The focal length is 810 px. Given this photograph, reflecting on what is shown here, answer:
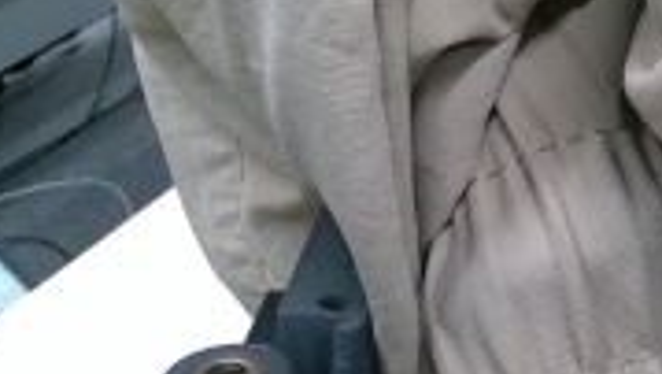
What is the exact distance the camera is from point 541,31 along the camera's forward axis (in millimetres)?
87

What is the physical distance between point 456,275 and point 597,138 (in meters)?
0.021

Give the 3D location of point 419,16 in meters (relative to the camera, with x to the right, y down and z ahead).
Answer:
(0.009, -0.017, 0.083)

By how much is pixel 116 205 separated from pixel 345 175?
1650 millimetres

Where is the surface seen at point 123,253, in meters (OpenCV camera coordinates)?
(-0.122, 0.041, 0.510)

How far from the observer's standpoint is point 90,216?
167.1 centimetres

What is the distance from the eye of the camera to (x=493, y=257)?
0.081m

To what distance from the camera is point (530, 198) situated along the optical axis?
83mm

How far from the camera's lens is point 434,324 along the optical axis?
8.3 centimetres

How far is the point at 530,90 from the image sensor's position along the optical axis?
0.086 meters

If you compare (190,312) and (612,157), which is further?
(190,312)

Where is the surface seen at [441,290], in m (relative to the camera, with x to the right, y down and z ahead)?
(0.012, 0.011, 0.083)

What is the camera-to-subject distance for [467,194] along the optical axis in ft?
0.283

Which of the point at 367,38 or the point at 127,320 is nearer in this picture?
the point at 367,38

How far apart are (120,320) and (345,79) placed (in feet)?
1.350

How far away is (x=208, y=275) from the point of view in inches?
18.48

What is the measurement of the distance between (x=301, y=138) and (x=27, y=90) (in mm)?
2166

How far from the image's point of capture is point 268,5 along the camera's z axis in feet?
0.273
